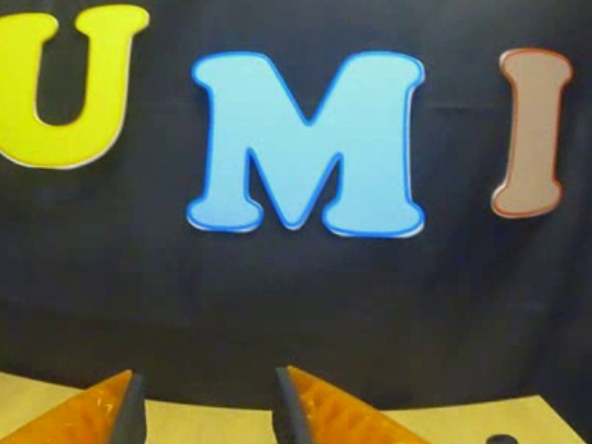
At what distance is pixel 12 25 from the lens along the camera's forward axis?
2.137 ft

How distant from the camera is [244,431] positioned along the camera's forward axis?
27.60 inches

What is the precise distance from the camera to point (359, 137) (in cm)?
66.8

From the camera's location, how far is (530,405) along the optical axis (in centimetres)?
74.6

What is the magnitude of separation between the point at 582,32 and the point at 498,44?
16.9 centimetres

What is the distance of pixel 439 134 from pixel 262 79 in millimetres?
262

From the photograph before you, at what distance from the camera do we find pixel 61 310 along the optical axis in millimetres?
708

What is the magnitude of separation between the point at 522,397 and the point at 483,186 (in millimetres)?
444

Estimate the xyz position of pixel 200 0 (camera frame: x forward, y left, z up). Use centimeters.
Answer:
(64.7, 13.0, 36.8)

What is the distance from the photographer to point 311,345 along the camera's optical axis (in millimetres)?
711

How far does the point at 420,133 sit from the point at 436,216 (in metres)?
0.135

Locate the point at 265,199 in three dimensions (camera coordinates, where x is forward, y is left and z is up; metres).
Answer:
(0.684, 0.041, 0.034)

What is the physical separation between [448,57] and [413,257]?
33.0 centimetres

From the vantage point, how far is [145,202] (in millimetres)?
684

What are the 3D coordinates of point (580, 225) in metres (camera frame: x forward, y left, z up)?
(0.693, -0.449, -0.016)

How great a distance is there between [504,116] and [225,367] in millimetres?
586

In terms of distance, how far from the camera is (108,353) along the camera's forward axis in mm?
716

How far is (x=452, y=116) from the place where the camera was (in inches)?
26.35
